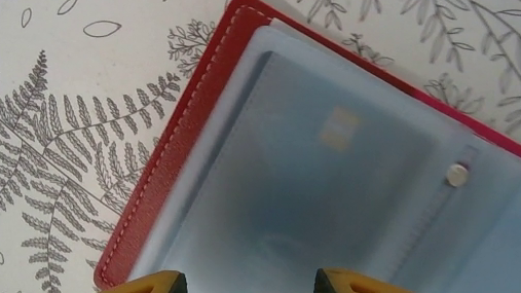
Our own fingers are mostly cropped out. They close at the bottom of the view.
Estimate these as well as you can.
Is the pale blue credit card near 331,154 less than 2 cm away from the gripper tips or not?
no
